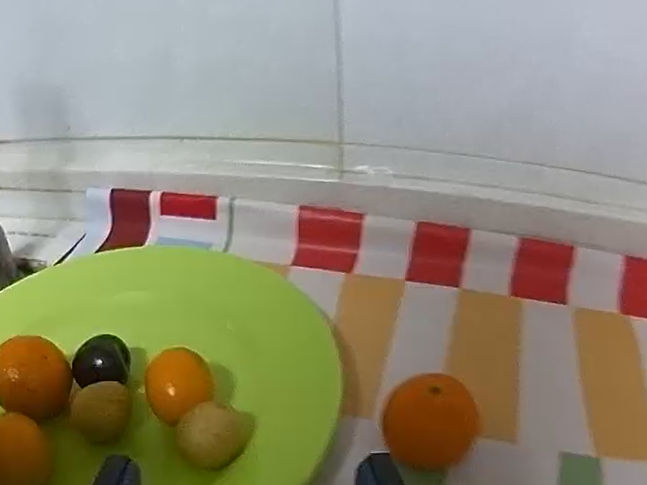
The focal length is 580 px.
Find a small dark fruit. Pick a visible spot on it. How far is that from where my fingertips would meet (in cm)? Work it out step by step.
Where the fingertips would meet: at (252, 473), depth ≈ 12.9 cm
Small dark fruit: at (104, 359), depth ≈ 26.5 cm
Forward = object depth − fingertip depth = 26.5 − 12.9 = 13.6 cm
Right of the fingertips ≈ -6.7 cm
Down from the fingertips ≈ -1.5 cm
Distance = √(forward² + right² + down²) = √(13.6² + (-6.7)² + (-1.5)²) = 15.2 cm
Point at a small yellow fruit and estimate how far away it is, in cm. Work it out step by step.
Pixel: (98, 410)
Opposite edges: (100, 382), (100, 442)
Size in pixels = 442 − 382 = 60 px
True size ≈ 2.6 cm
Depth = focal length × true size ÷ size in pixels = 580 × 2.6 ÷ 60 = 25.1 cm
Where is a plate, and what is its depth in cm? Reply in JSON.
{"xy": [267, 346], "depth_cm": 28.1}
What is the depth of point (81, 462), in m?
0.246
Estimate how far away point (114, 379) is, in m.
0.265
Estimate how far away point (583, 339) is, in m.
0.279
